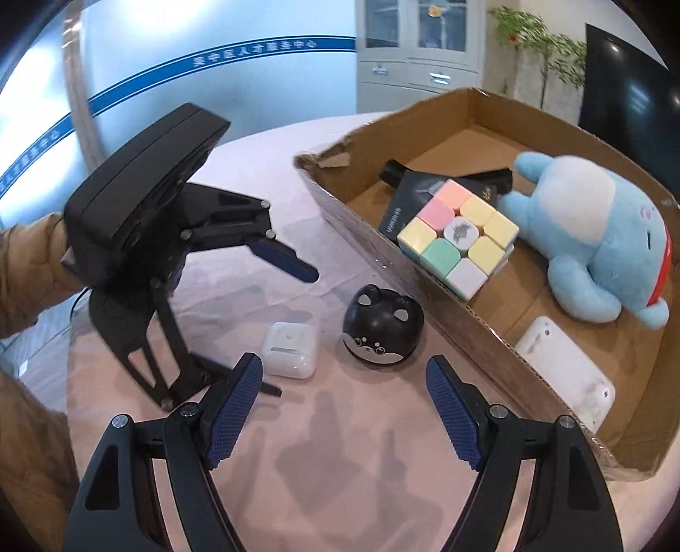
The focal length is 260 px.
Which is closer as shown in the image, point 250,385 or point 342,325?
point 250,385

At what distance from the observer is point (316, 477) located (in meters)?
0.121

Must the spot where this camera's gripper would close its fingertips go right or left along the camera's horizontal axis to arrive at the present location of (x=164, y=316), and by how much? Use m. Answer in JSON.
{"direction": "left", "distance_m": 0.090}

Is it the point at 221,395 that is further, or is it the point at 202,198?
the point at 202,198

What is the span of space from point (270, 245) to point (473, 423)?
5.96 inches

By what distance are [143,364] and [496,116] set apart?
522 millimetres

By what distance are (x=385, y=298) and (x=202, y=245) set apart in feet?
0.401

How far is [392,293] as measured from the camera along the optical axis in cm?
17.7

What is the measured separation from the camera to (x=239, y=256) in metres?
0.258

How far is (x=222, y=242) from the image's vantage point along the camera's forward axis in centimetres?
15.3

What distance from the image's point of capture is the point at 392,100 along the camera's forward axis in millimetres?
1095

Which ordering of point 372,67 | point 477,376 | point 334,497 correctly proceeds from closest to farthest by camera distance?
1. point 334,497
2. point 477,376
3. point 372,67

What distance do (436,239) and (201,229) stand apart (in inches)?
5.38

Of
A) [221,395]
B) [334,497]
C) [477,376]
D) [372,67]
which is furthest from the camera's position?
[372,67]

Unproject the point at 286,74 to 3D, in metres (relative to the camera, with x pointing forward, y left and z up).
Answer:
(1.185, 0.303, 1.247)

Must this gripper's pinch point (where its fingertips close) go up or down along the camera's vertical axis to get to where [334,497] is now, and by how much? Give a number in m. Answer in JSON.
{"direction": "down", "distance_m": 0.084}

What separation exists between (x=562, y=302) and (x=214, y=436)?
24.9 centimetres

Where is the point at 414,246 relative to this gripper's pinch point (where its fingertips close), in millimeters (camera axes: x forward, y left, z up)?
(15, -43, 58)

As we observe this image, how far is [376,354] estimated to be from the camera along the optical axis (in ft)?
0.546

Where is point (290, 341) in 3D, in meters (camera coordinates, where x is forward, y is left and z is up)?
(0.180, 0.033, -0.041)

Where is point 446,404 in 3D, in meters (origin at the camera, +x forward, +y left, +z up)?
(0.084, -0.041, -0.045)

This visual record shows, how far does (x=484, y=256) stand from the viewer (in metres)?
0.125

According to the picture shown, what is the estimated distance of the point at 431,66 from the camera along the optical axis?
2.636 feet

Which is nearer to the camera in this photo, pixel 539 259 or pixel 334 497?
pixel 334 497

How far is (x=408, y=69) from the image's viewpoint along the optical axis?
906 millimetres

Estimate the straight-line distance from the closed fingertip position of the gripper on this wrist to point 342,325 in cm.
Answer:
5.5

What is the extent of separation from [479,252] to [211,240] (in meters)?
0.155
